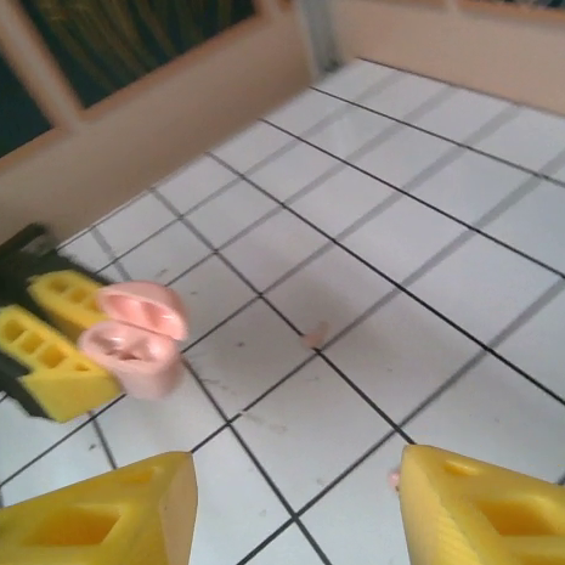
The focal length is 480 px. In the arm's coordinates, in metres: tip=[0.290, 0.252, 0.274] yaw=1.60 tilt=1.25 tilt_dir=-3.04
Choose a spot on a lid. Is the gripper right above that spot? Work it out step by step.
Lid: at (143, 304)
Going straight down, the gripper lands: below the picture
Offset right in the picture ≈ -0.076 m
Offset up in the picture ≈ 0.103 m
Picture right, in the arm's axes = (cos(yaw), sin(yaw)) = (cos(1.60), sin(1.60)) = (-0.029, 1.000)
Picture up, in the arm's axes = (-sin(yaw), cos(yaw)) = (-1.000, -0.029)
Move = offset right × picture right + offset up × picture up = -0.076 × (-0.029, 1.000) + 0.103 × (-1.000, -0.029) = (-0.101, -0.079) m
New position = tip + move = (0.290, 0.252) + (-0.101, -0.079) = (0.189, 0.173) m
Length of the move = √((-0.101)² + (-0.079)²) = 0.128 m
Lined up (within 0.02 m)? 0.128 ≥ 0.02, so no
